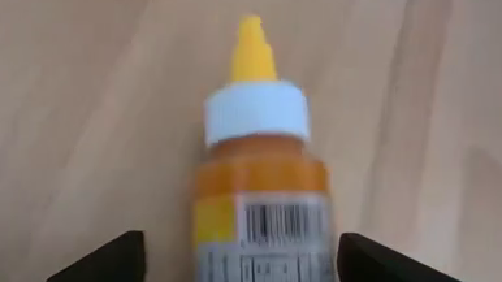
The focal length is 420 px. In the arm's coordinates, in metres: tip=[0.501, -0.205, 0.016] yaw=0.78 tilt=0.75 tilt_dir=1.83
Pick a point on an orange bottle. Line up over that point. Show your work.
Orange bottle: at (263, 228)
Where the gripper would land: (240, 251)
Error right in the image ≈ -0.006 m (measured parallel to the ground, though from here the point appears right of the landing spot)
Error up in the image ≈ 0.003 m
Image right, in the arm's axes = (cos(yaw), sin(yaw)) = (cos(0.78), sin(0.78)) = (0.711, 0.703)
Image up, in the arm's axes = (-sin(yaw), cos(yaw)) = (-0.703, 0.711)
Move = error right × image right + error up × image up = -0.006 × (0.711, 0.703) + 0.003 × (-0.703, 0.711) = (-0.006, -0.002) m
New position = tip + move = (0.501, -0.205) + (-0.006, -0.002) = (0.495, -0.207) m
Distance to move = √((-0.006)² + (-0.002)²) = 0.006 m
Lined up before the move (within 0.02 m)? 0.006 < 0.02, so yes
